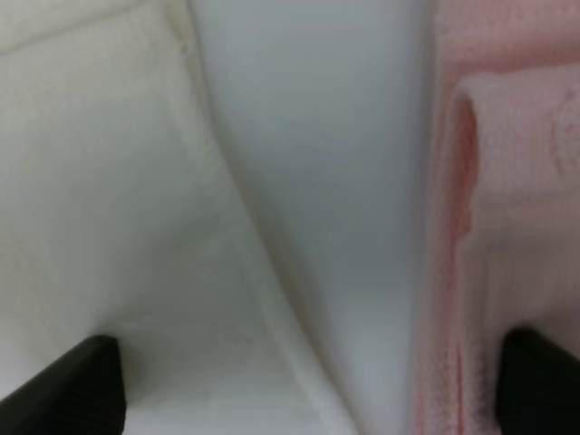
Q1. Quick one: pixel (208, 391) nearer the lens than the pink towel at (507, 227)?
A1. No.

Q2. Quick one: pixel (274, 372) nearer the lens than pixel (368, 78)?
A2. No.

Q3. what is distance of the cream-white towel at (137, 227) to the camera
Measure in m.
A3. Approx. 0.114 m.

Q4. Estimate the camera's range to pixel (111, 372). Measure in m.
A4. Approx. 0.108 m.

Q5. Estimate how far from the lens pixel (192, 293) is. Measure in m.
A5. Approx. 0.118 m.

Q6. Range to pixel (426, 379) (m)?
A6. Approx. 0.120 m.

